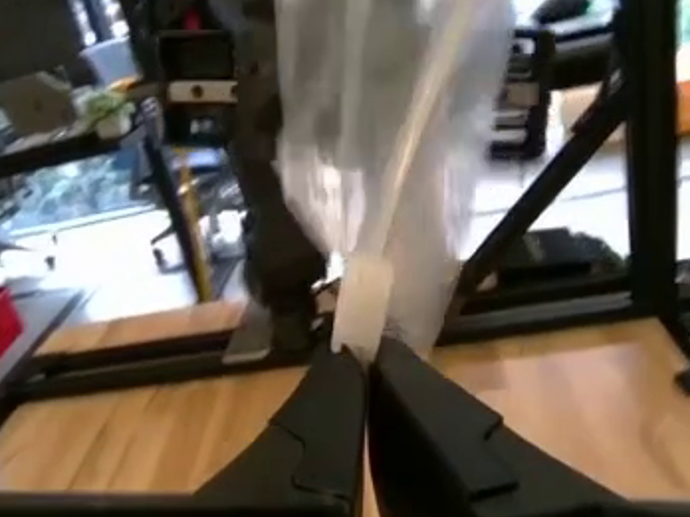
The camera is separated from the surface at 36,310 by 272.1 centimeters.
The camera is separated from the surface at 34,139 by 198.5 centimeters.
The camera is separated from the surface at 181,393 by 70.5 centimeters.
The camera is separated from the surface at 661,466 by 49.0 centimeters.
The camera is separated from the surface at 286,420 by 7.5 centimeters.
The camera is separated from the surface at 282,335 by 70.3 centimeters.
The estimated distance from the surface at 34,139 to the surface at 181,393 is 160.9 centimeters.
